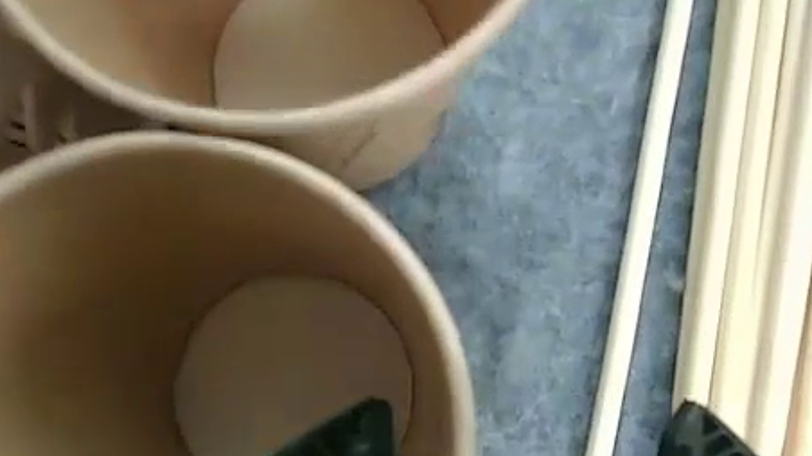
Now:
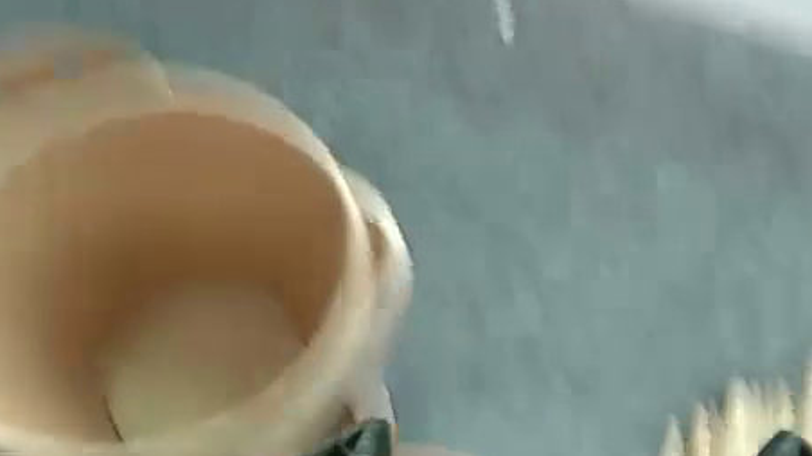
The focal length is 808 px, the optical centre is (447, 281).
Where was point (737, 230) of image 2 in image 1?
out of view
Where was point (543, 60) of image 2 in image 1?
out of view
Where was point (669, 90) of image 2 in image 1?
out of view
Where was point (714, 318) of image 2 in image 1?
out of view
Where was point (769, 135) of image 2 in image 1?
out of view
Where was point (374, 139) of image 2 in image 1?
out of view
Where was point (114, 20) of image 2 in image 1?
out of view
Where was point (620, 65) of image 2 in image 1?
out of view
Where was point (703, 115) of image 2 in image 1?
out of view
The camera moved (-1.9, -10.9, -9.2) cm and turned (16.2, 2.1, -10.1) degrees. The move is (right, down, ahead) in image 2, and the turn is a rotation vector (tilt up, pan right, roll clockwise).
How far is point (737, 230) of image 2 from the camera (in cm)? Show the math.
In image 1: out of view, so can't triangulate
Estimated depth ≈ 34.5 cm
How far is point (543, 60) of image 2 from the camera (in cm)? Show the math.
In image 1: out of view, so can't triangulate
Estimated depth ≈ 37.6 cm
